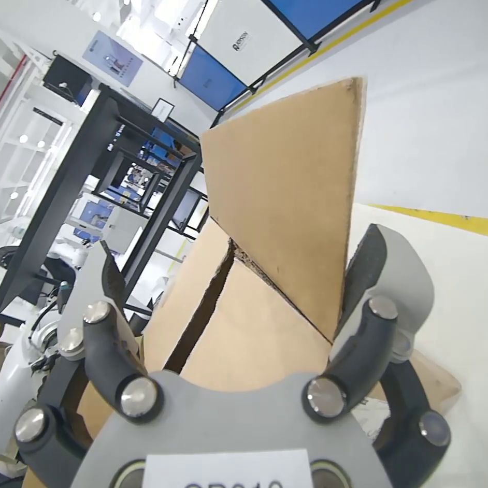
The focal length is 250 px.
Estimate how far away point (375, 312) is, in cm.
7.0
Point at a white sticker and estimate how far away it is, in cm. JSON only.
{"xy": [266, 469], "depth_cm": 4.6}
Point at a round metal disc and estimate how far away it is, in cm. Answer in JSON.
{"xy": [326, 398], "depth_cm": 5.6}
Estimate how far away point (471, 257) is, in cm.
22.2
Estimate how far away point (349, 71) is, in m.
1.81
